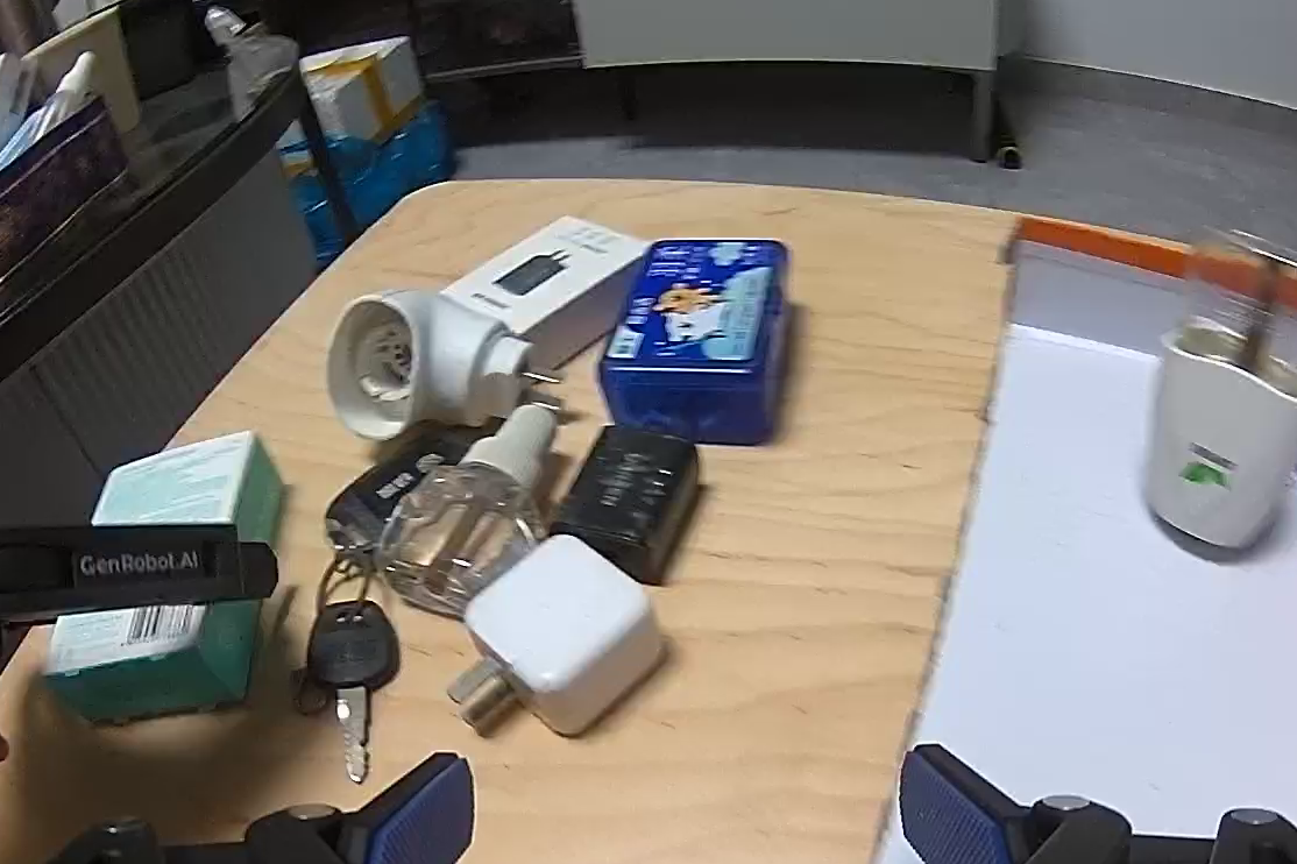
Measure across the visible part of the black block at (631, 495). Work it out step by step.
Physical size ≈ 3.8 cm
Edges: (579, 469), (691, 525)
Apparent size = √((691 - 579)² + (525 - 469)²) = 125 px
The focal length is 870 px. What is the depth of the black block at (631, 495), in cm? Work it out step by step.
Distance = focal length · physical size / apparent size = 870 · 3.8 / 125 = 26.4 cm
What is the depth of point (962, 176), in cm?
116.3
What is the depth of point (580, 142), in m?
1.33
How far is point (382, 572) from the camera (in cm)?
25.5
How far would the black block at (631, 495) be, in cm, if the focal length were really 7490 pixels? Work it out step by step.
Distance = focal length · physical size / apparent size = 7490 · 3.8 / 125 = 227.7 cm
